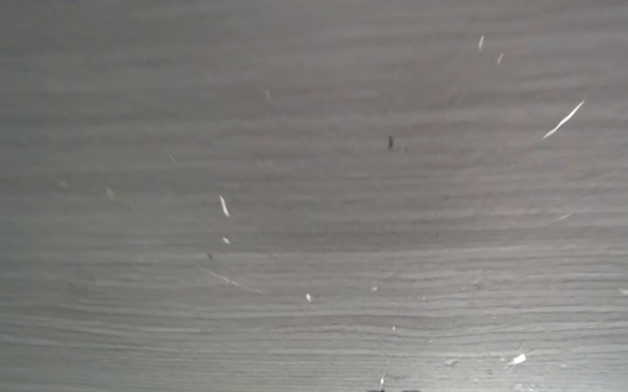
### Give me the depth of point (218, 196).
It's about 211 millimetres away.

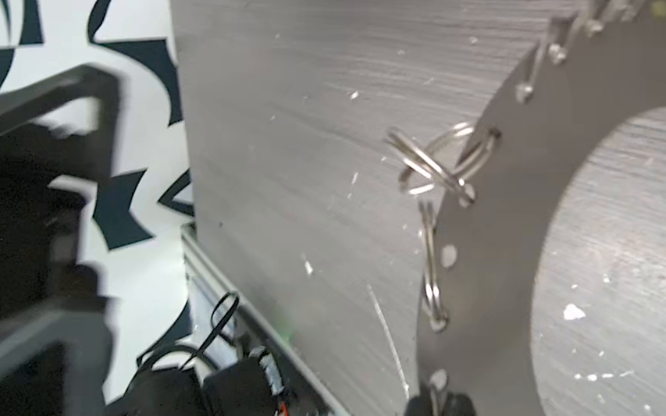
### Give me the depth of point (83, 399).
It's about 211 millimetres away.

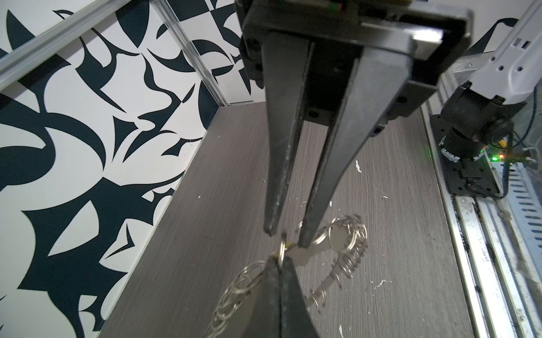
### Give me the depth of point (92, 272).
It's about 459 millimetres away.

